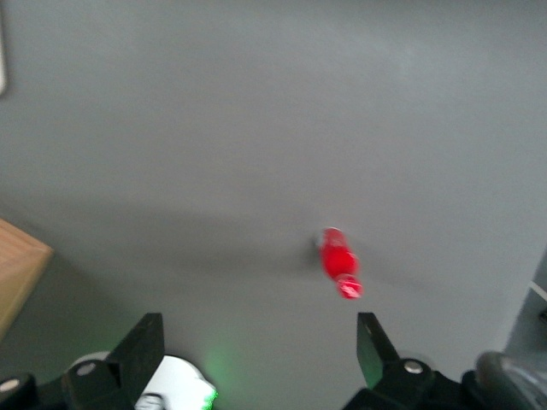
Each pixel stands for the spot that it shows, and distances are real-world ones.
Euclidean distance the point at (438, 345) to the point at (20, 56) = 92.2 centimeters
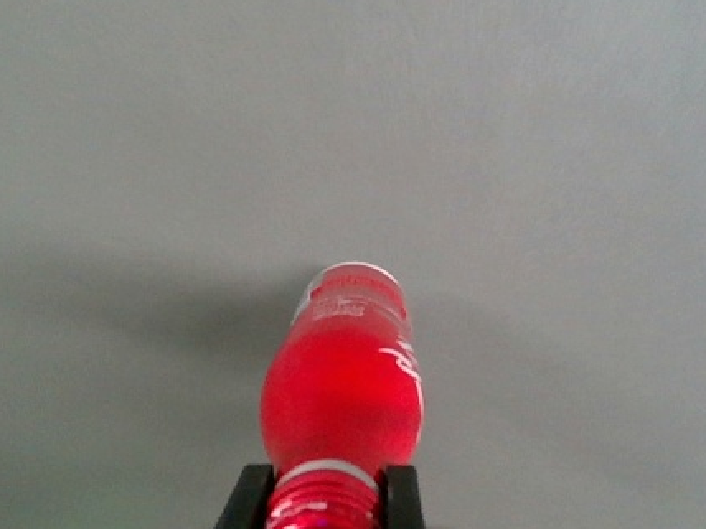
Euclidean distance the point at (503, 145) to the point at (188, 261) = 18.5 centimeters
